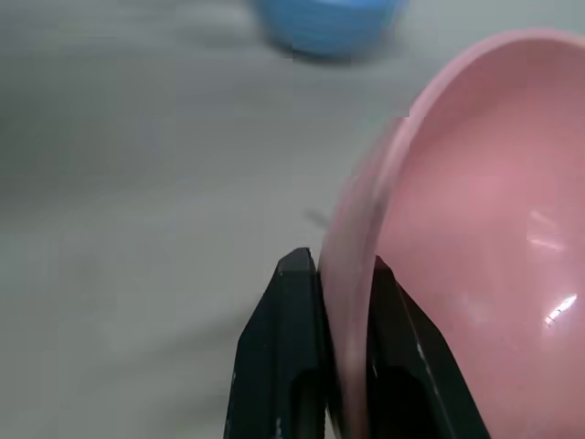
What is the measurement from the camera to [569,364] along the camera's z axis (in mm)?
131

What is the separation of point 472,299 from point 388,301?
0.079 meters

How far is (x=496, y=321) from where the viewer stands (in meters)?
0.130

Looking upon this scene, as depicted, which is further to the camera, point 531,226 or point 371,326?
point 531,226

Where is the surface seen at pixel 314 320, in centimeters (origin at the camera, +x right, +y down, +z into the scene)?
(0.5, 1.8, 6.3)

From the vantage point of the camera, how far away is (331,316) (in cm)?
6.7

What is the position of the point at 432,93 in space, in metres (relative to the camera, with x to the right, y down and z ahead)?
(0.025, -0.021, 0.061)

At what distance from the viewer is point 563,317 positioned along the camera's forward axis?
0.438 ft

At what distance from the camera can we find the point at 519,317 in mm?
132

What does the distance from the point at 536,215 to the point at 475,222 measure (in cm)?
2.6

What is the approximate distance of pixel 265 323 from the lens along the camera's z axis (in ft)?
0.210

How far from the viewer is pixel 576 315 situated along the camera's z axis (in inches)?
5.26

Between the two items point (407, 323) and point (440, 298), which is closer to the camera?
point (407, 323)

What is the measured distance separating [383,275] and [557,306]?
106 mm

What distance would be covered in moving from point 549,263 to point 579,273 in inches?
0.45

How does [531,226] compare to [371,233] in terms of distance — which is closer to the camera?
[371,233]

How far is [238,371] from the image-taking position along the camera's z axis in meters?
0.058

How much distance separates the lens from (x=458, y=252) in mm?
127

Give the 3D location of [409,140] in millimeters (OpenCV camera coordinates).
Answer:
(20, -13, 59)

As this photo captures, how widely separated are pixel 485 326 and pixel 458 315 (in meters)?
0.013
